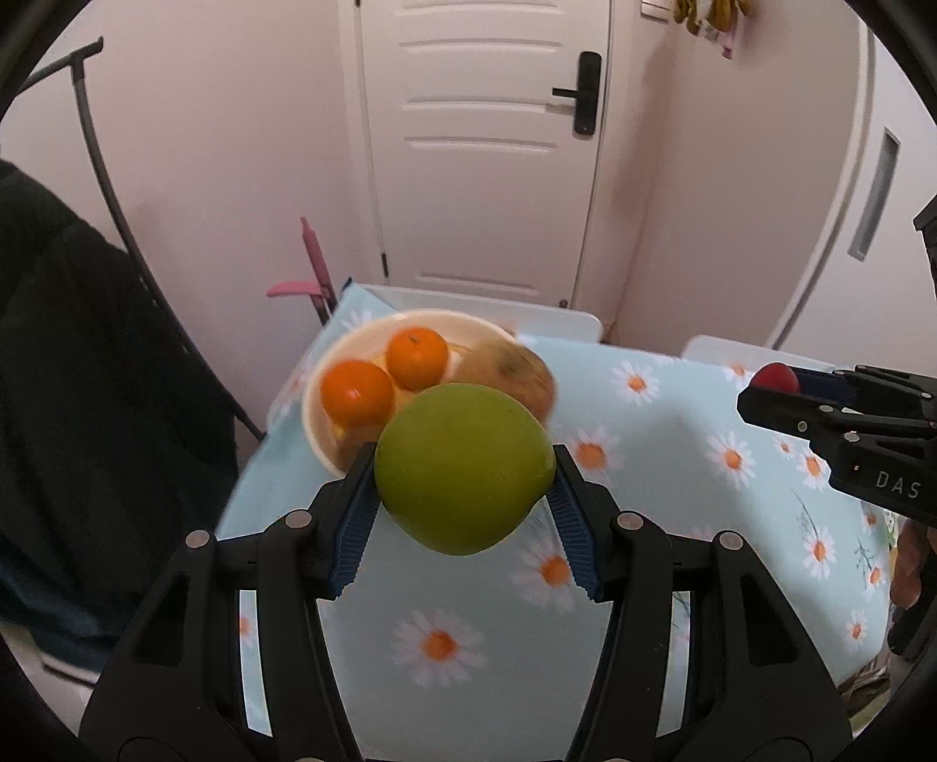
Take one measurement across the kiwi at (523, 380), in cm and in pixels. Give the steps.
Physical size: about 6.5 cm
Endpoints: (467, 354), (555, 396)
Size in the image = sqrt((555 - 467)^2 + (396 - 354)^2) = 98 px
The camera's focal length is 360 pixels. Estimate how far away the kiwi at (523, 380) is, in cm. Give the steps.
Distance = focal length * physical size / size in the image = 360 * 6.5 / 98 = 23.9 cm
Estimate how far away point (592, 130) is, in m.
0.869
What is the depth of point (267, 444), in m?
0.259
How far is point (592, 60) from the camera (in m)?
0.706
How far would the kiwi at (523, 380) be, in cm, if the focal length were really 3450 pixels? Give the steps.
Distance = focal length * physical size / size in the image = 3450 * 6.5 / 98 = 228.8 cm
